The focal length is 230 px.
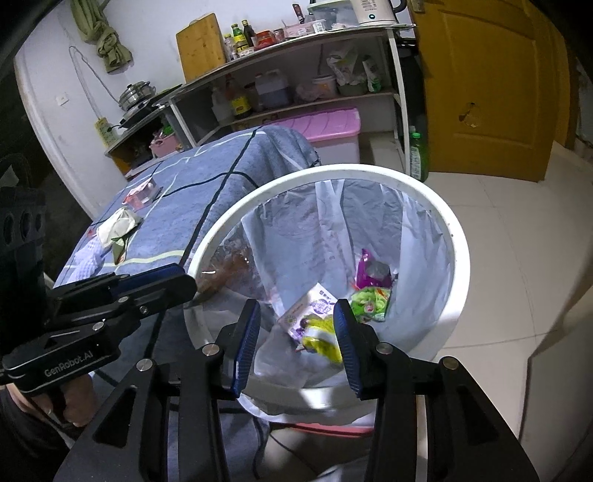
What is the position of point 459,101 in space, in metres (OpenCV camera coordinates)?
(0.700, -0.630, 0.626)

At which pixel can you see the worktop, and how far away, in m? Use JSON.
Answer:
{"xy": [174, 218], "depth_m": 0.280}

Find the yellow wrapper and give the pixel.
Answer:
(321, 339)

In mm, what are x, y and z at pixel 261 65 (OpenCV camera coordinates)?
(-177, -989, 919)

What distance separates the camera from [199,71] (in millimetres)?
954

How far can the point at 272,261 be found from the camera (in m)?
0.291

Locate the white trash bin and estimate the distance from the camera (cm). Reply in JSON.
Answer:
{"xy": [458, 259], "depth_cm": 12.6}

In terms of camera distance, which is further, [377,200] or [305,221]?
[305,221]

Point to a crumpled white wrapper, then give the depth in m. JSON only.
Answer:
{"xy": [118, 225], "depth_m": 0.290}

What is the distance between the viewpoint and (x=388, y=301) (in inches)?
10.07

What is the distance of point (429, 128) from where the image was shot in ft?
2.544

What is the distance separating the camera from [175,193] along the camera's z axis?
346 millimetres

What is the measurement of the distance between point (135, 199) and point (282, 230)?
0.309m

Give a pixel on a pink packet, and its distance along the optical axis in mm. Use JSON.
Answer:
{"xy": [140, 192], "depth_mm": 352}

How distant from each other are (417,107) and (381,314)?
99.4cm

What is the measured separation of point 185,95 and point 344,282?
3.996ft

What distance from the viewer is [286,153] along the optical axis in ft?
1.463

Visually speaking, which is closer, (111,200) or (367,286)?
(367,286)

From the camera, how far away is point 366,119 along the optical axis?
1120mm

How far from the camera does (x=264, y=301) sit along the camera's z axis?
284 mm

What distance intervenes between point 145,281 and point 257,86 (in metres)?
1.202

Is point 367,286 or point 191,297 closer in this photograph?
point 191,297
